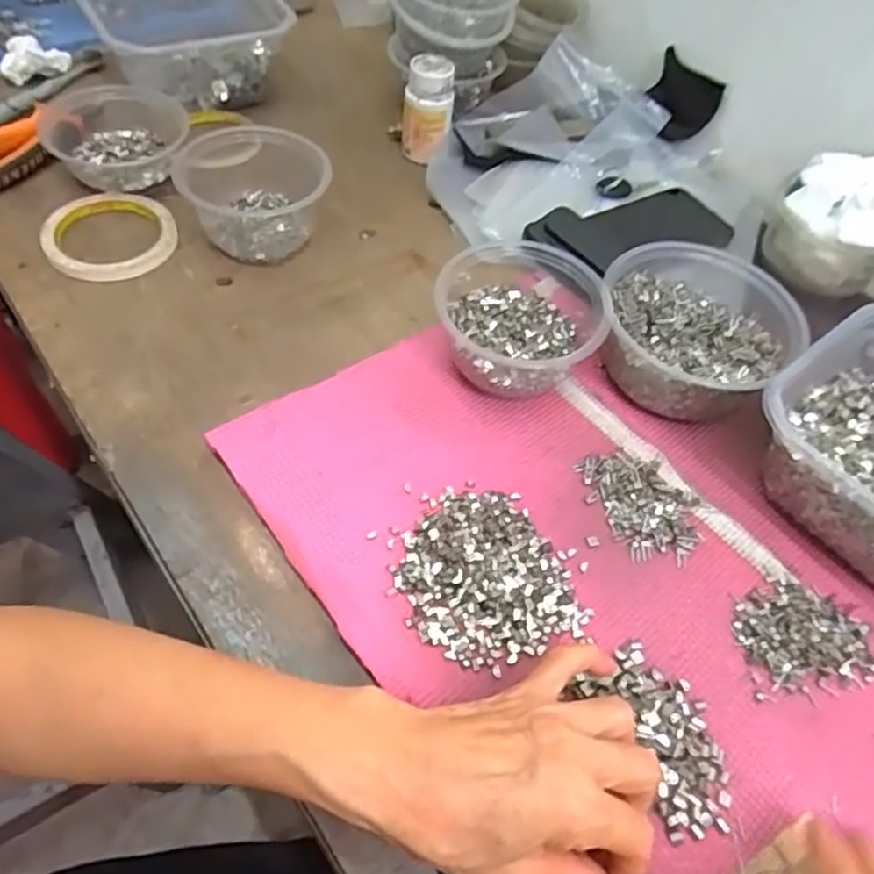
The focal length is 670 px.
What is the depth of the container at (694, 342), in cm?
49.0
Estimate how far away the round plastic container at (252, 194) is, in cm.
55.2
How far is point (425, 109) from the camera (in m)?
0.603
